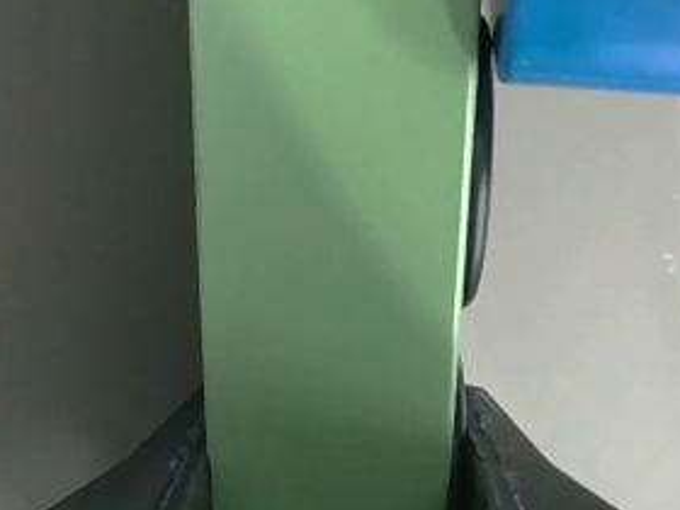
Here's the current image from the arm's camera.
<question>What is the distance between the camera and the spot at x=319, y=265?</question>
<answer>10.0 cm.</answer>
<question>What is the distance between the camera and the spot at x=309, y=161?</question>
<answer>9.6 cm.</answer>
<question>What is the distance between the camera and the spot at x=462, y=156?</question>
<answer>9.6 cm.</answer>
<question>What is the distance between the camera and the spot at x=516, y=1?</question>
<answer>8.3 cm.</answer>
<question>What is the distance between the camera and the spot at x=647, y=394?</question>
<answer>25.0 cm.</answer>
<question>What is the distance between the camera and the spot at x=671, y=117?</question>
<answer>22.0 cm.</answer>
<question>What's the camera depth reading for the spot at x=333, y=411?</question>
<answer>10.5 cm.</answer>
